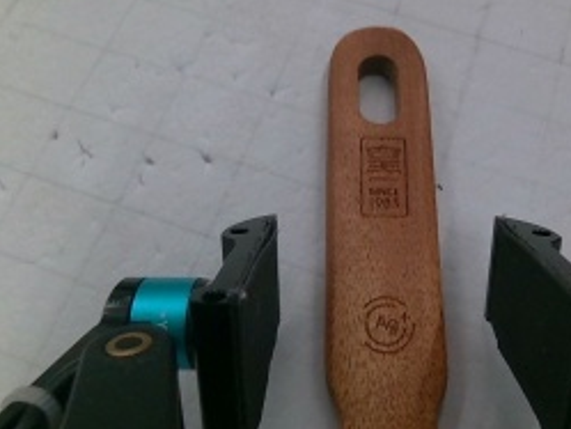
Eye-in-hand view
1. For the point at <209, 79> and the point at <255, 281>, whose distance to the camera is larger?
the point at <209, 79>
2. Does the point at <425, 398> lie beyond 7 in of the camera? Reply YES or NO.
NO
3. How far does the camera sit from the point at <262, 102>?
5 in
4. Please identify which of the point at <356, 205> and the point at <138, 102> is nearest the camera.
the point at <356, 205>
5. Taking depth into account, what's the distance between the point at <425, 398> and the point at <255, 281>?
2 in
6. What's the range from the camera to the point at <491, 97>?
5 in
